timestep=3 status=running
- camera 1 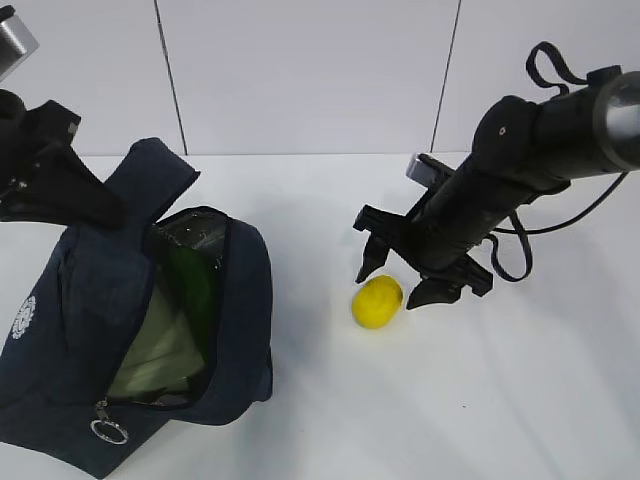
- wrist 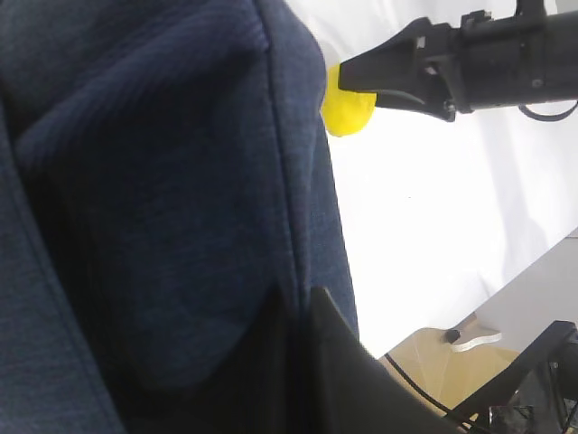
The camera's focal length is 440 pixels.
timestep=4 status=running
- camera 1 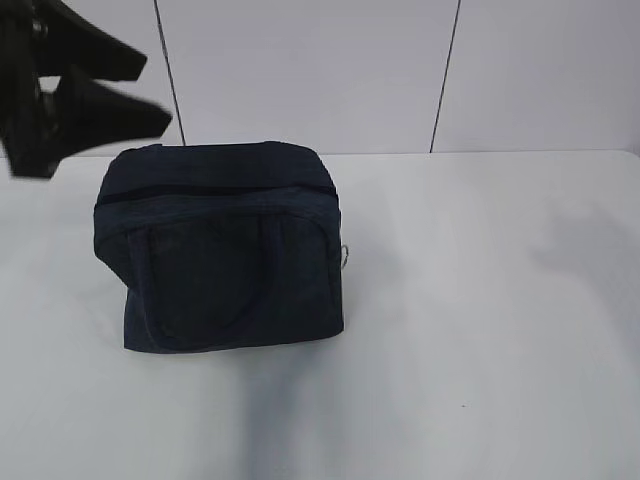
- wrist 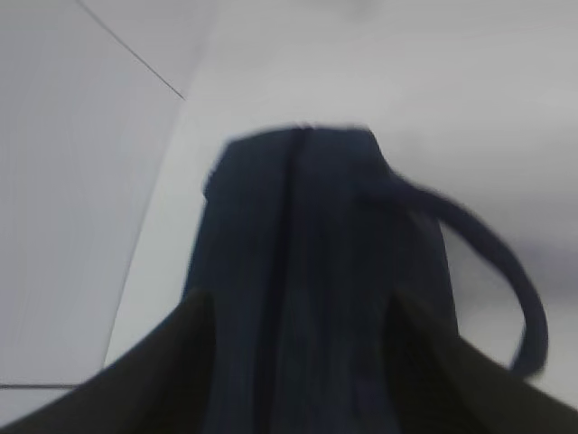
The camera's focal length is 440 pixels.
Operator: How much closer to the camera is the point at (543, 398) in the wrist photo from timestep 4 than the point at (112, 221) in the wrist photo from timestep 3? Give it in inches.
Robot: 1.4 inches
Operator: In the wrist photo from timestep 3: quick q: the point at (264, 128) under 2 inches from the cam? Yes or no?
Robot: no
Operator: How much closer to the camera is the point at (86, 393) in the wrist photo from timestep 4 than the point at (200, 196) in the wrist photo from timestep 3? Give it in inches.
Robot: 1.3 inches
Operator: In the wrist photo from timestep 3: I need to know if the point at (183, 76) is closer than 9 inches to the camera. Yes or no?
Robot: yes
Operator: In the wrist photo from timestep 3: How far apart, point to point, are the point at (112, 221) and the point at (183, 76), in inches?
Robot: 1.5 inches
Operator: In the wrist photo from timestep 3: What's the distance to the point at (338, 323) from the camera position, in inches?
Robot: 3.8 inches
